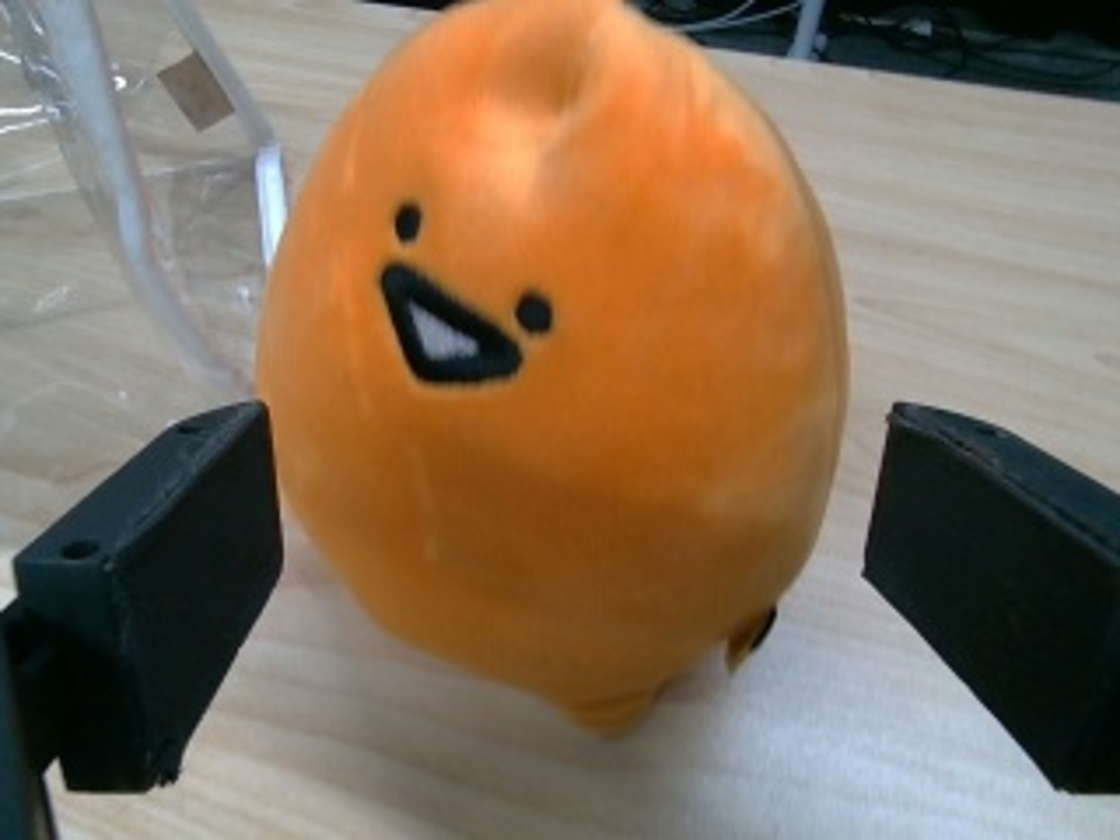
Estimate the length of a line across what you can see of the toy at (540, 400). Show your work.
True size ≈ 11.2 cm
Edge pixels: (423, 649), (704, 57)
Size in pixels = √((704 - 423)² + (649 - 57)²) = 655 px
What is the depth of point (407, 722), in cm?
18.5
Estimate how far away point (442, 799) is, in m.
0.174
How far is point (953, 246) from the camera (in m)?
0.287
